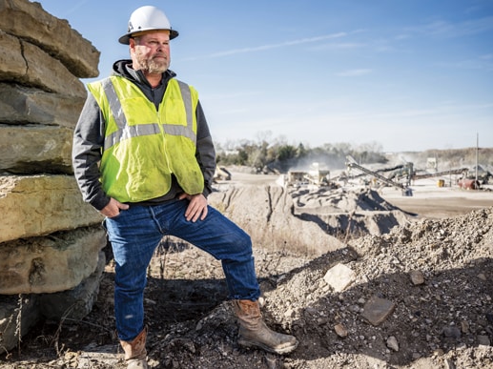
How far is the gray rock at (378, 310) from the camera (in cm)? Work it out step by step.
Opposite edges: (390, 300), (369, 323)
True size ≈ 24.0 cm
Size in the image = √((390 - 369)² + (323 - 300)²) = 31 px
Focal length ≈ 390 px
Depth = focal length × true size / size in the image = 390 × 24.0 / 31 = 301.9 cm
